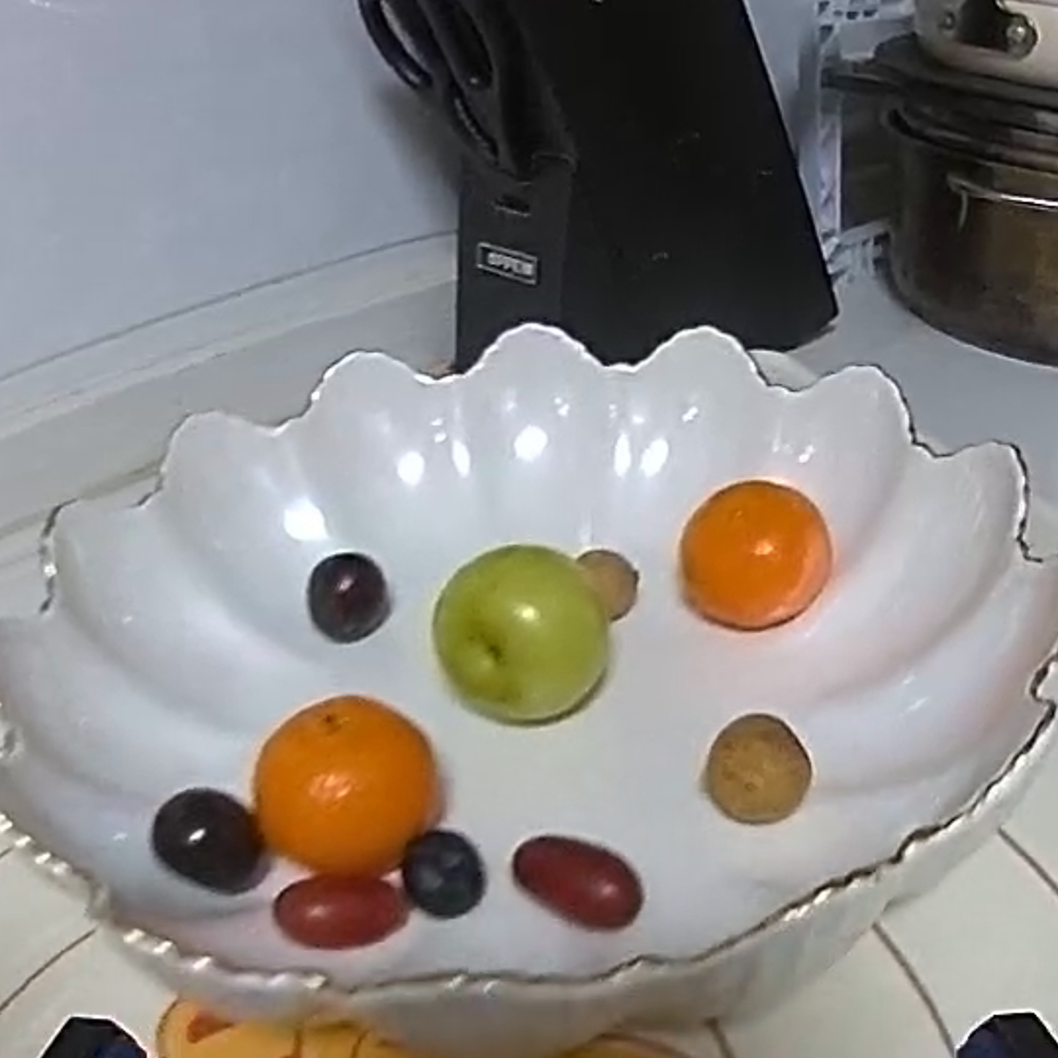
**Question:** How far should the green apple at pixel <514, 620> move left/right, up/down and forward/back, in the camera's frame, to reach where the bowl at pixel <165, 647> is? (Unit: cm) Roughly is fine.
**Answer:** left 11 centimetres, down 1 centimetre, forward 4 centimetres

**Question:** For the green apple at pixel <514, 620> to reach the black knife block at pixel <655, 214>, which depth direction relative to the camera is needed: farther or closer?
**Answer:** farther

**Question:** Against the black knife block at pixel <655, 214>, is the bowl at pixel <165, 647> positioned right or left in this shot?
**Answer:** left

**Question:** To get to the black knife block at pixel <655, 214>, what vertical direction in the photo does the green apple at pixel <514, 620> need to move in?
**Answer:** up

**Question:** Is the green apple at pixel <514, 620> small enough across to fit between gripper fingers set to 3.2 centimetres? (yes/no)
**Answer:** no

